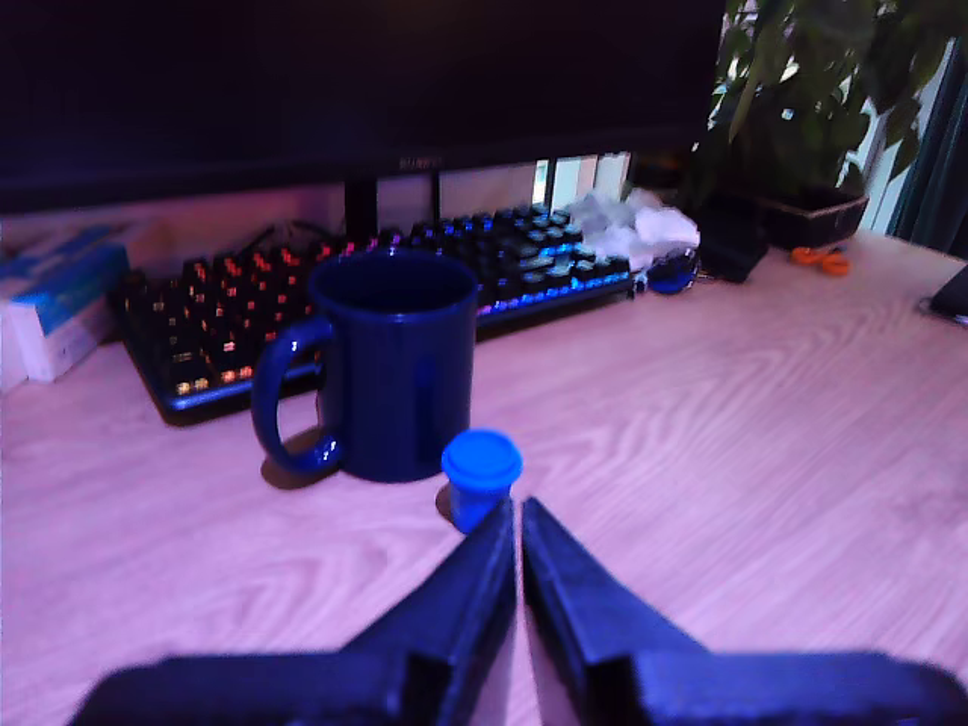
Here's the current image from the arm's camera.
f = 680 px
What width must the gripper clear to close on the navy mug seen at (390, 363)?
A: 0.046 metres
B: 0.069 metres
C: 0.154 metres
D: 0.103 metres
D: 0.103 metres
need distance the blue capsule seen at (481, 475) to the navy mug seen at (390, 363)
A: 0.065 metres
B: 0.103 metres
A: 0.065 metres
